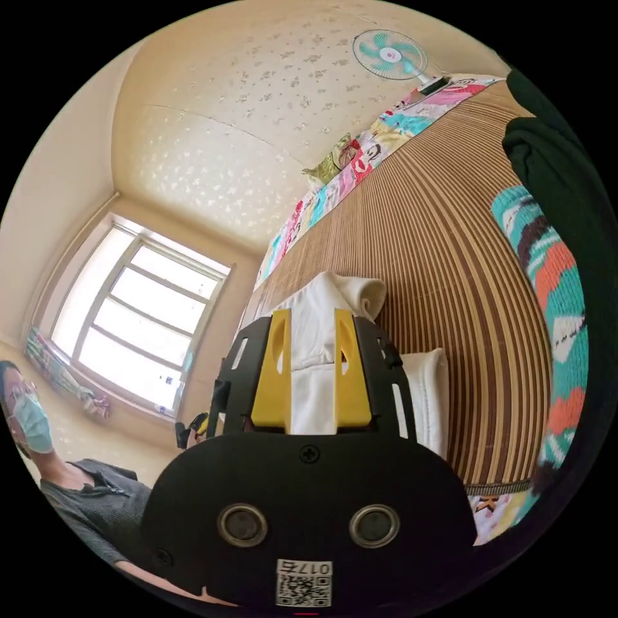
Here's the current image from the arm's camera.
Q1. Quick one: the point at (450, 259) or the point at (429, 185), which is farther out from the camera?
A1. The point at (429, 185).

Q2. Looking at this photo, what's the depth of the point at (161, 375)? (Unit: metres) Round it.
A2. 1.6 m.

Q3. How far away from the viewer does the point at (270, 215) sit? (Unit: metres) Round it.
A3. 1.9 m.

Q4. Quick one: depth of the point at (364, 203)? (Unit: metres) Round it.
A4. 0.5 m.

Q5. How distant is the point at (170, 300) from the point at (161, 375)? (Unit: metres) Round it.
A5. 1.0 m.

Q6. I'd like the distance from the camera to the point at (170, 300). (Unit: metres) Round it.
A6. 2.0 m.

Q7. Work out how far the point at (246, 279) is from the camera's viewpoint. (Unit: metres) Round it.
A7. 2.4 m.

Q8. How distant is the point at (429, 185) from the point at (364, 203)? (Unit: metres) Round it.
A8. 0.3 m.

